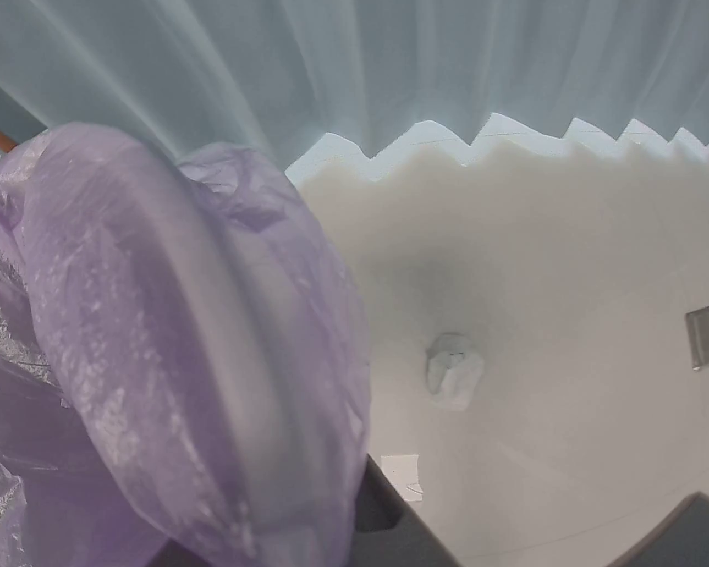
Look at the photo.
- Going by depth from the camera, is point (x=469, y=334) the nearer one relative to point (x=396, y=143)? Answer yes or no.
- yes
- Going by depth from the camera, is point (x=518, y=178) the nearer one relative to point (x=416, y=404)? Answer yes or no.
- no
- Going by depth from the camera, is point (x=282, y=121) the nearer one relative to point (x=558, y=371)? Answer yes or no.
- no
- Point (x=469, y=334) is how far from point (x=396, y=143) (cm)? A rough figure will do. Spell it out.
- forty-two centimetres
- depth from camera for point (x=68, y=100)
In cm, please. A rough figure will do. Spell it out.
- thirty-one centimetres
